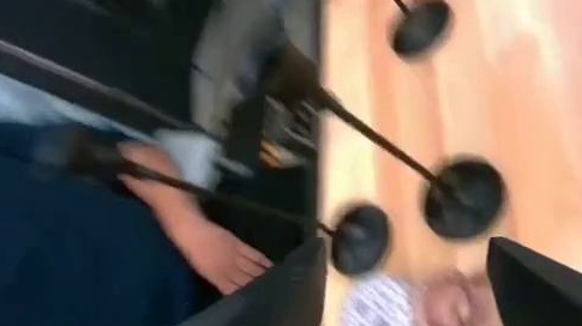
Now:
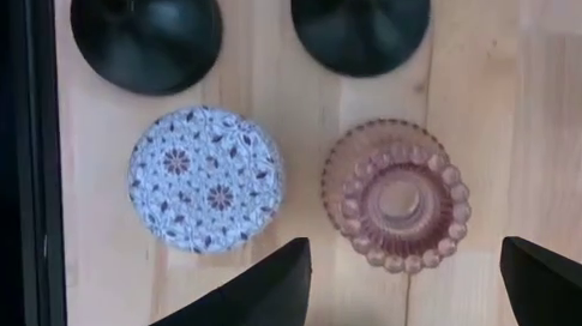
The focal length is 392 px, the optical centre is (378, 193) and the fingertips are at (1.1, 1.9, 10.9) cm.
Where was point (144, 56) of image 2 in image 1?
[350, 254]
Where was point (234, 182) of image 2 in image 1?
[389, 317]
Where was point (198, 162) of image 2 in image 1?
[372, 308]
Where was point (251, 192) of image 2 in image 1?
[399, 322]
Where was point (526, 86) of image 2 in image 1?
out of view
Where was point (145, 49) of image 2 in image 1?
[350, 250]
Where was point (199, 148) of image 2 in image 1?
[374, 300]
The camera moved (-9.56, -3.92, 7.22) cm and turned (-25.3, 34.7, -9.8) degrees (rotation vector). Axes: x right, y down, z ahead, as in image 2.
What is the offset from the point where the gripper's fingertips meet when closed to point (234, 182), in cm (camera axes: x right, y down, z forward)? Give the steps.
Match in image 1: (389, 317)
Lens distortion: small
Without the rotation = (389, 317) rotated by (25.3, -34.7, 9.8) degrees = (114, 118)
Parallax in x = 114 - 234 = -120 px
Pixels from centre = 114 - 378 = -264 px
Depth = (focal length · move right - pixels from centre · move ahead) / parallax = (392 · (-9.56) - (-264) · 7.22) / (-120) = (-3747.52 - (-1906.08)) / (-120) = -1841.44 / (-120) = 15.3 cm
Right of the camera = (x - centre x) · depth / focal length = (234 - 378) · 15.3 / 392 = -5.6 cm
Down from the camera = (y - centre y) · depth / focal length = (182 - 193) · 15.3 / 392 = -0.4 cm
Offset = (right, down, depth) - fingertips = (-5.6, -0.4, 15.3) - (1.1, 1.9, 10.9) = (-6.7, -2.3, 4.4) cm
If I closed now, would that point be between the fingertips? no
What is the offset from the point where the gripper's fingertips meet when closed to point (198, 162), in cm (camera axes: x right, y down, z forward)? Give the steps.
Match in image 1: (372, 308)
Lens distortion: small
Without the rotation = (372, 308) rotated by (25.3, -34.7, 9.8) degrees = (90, 104)
Parallax in x = 90 - 198 = -108 px
Pixels from centre = 90 - 378 = -288 px
Depth = (focal length · move right - pixels from centre · move ahead) / parallax = (392 · (-9.56) - (-288) · 7.22) / (-108) = (-3747.52 - (-2079.36)) / (-108) = -1668.16 / (-108) = 15.4 cm
Right of the camera = (x - centre x) · depth / focal length = (198 - 378) · 15.4 / 392 = -7.1 cm
Down from the camera = (y - centre y) · depth / focal length = (162 - 193) · 15.4 / 392 = -1.2 cm
Offset = (right, down, depth) - fingertips = (-7.1, -1.2, 15.4) - (1.1, 1.9, 10.9) = (-8.2, -3.1, 4.5) cm
If I closed now, would that point be between the fingertips? no
